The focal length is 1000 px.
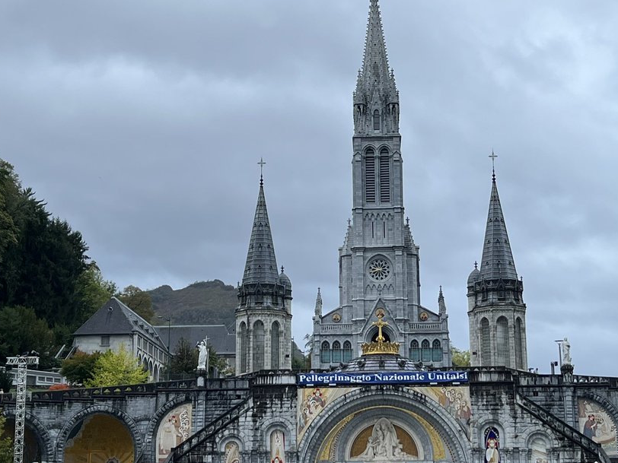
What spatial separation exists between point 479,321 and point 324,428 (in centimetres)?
1687

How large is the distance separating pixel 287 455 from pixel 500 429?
36.5 feet

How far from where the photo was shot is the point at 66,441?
57015 mm

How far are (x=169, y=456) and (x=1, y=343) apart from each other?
22608 mm

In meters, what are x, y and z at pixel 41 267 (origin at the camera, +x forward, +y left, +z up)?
(80.30, 21.25, -2.92)

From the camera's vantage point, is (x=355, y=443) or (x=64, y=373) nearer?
(x=355, y=443)

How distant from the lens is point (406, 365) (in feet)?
180

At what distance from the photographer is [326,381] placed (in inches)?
2073

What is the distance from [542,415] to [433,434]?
5742mm

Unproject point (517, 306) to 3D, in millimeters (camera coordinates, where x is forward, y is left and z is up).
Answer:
(64066, -13386, -4845)

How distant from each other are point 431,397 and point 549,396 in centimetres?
742

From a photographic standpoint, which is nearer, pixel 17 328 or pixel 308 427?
pixel 308 427

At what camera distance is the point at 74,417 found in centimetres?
5682

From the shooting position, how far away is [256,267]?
70.1 m

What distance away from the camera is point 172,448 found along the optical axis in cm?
5372

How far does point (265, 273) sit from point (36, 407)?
19.3m

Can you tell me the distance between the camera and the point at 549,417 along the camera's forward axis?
51.2 metres

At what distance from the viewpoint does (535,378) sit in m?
55.3

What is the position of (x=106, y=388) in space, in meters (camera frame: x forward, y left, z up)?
(58.25, 11.75, -9.09)

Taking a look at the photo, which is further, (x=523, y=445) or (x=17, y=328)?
(x=17, y=328)

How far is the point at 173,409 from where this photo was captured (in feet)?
185
